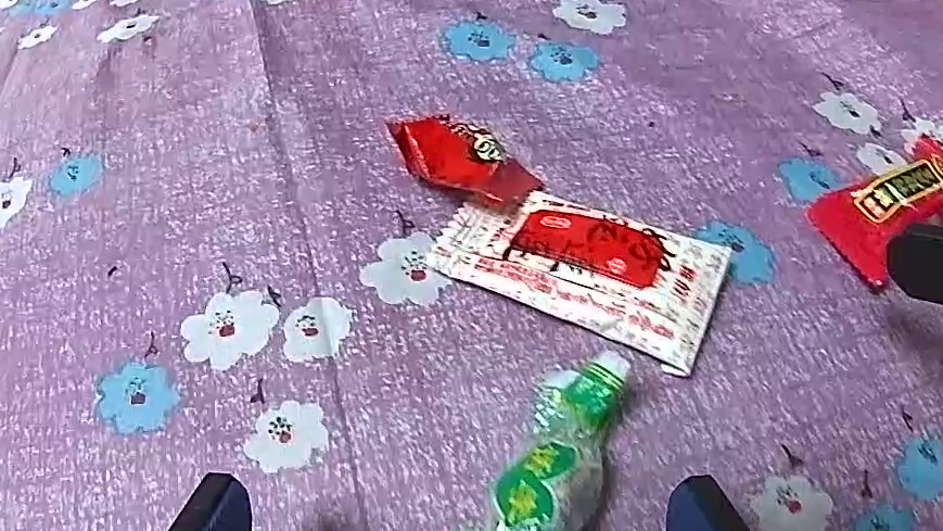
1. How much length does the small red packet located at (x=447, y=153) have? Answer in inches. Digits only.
1.7
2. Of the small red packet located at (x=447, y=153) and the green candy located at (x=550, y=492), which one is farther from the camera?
small red packet
